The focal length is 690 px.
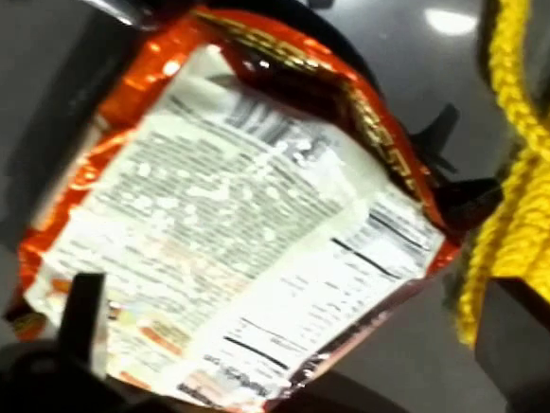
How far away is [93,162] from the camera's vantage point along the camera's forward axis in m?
0.24

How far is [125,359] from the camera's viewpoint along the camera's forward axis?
29.2 cm

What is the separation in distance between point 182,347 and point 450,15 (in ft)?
0.52

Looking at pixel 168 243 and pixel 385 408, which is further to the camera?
pixel 385 408

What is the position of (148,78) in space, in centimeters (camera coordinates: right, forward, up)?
(-4.3, 23.0, 4.3)

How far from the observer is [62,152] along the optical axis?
0.870 feet

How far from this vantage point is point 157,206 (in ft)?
0.81

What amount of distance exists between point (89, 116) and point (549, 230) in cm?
18.0

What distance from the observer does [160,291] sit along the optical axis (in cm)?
26.8

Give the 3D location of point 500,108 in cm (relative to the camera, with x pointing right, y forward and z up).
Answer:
(8.1, 27.1, 3.5)

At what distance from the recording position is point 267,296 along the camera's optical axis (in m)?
0.27

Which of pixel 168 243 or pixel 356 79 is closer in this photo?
pixel 356 79

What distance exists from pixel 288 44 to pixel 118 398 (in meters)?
0.15

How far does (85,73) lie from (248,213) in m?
0.08

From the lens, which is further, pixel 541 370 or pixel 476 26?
pixel 476 26

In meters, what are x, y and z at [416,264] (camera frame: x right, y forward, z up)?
(0.050, 0.259, -0.021)

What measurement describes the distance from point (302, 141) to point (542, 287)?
0.425 feet

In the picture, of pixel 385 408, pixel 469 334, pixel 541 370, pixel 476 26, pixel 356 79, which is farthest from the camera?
pixel 385 408

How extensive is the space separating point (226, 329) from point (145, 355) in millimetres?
40

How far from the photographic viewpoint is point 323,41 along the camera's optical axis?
0.25m

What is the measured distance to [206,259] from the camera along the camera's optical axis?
0.26 meters

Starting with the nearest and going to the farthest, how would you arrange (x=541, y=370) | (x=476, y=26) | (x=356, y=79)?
(x=541, y=370) < (x=356, y=79) < (x=476, y=26)

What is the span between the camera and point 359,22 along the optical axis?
24.5 cm
